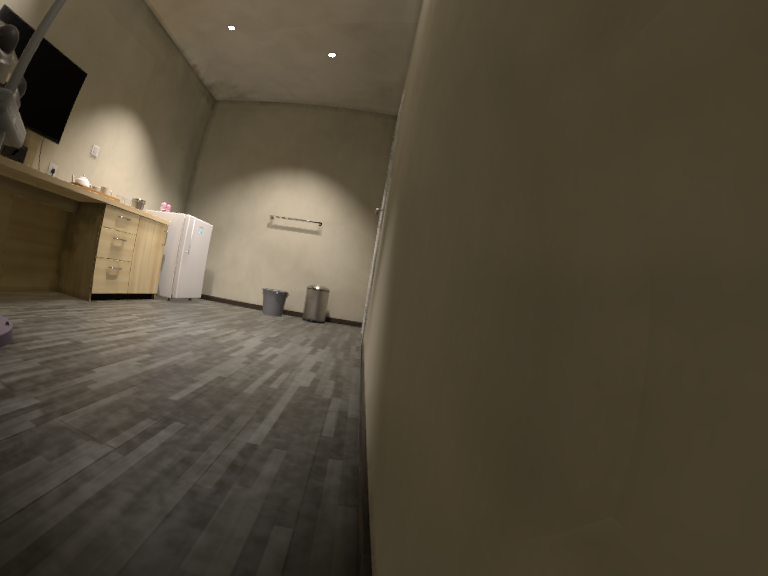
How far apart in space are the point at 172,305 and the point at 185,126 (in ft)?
7.096

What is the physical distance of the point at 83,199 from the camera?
5.510 feet

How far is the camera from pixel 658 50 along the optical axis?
0.153 ft

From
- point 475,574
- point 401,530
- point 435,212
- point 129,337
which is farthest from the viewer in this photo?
point 129,337

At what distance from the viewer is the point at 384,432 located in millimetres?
433

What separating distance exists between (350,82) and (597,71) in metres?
3.813

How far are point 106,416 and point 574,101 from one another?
929 mm

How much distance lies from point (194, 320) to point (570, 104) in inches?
97.72

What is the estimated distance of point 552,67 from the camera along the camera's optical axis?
10.2cm

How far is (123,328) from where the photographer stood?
54.27 inches

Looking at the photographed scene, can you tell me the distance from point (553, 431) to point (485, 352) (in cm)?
6.5

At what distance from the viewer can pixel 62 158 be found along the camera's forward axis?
1554 mm

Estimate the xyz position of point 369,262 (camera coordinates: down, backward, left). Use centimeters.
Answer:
(-28.4, -376.3, 16.2)

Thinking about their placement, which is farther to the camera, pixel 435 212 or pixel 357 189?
pixel 357 189

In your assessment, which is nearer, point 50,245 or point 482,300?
point 482,300

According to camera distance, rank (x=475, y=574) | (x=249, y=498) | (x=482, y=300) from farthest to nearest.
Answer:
(x=249, y=498), (x=482, y=300), (x=475, y=574)

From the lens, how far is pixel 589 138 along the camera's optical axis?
0.081 m

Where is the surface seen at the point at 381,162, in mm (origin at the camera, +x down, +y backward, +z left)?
(-1473, -3789, 29)

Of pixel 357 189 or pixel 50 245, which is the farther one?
pixel 357 189

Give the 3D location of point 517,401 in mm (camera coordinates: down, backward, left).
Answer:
(39, -106, -46)

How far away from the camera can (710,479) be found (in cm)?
2.9

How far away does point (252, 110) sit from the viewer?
369.7cm

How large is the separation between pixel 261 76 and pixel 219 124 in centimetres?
95.5
